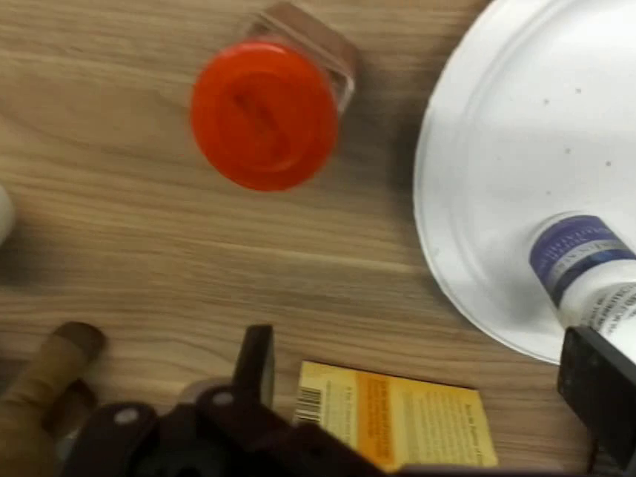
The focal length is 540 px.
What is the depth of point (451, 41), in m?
0.244
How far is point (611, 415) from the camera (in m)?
0.133
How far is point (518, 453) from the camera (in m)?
0.365
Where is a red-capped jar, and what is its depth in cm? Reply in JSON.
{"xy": [273, 91], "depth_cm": 15.4}
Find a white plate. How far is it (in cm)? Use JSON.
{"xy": [608, 110], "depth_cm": 25.2}
